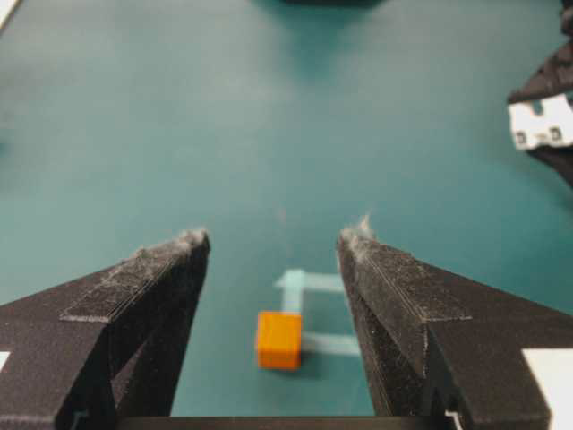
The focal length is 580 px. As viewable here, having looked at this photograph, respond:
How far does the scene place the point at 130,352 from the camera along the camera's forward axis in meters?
0.101

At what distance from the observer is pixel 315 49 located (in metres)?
0.564

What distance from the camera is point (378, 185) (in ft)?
1.500

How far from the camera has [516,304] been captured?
0.307ft

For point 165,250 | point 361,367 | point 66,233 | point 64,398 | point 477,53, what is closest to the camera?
point 64,398

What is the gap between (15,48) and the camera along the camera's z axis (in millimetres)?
551

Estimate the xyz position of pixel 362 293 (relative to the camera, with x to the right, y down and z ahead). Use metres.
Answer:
(0.018, 0.016, 0.130)

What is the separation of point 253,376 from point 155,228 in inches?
5.30

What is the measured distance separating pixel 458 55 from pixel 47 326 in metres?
0.548

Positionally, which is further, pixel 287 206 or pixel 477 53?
pixel 477 53

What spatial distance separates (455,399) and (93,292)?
0.063 m

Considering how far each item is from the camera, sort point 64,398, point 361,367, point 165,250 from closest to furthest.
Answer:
point 64,398 < point 165,250 < point 361,367

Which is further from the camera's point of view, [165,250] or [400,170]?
[400,170]

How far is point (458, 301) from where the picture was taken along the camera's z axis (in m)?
0.096

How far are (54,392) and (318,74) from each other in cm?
49.3

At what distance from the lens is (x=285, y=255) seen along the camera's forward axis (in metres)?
0.414

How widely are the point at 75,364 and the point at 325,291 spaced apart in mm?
324

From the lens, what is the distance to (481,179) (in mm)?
463

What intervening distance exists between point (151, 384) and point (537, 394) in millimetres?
75

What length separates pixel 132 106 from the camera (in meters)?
0.505

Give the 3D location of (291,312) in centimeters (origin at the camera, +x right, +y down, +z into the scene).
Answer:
(0.6, 5.9, 38.7)

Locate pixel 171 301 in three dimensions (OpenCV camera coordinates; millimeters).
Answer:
(-24, 17, 124)

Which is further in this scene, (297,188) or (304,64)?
(304,64)
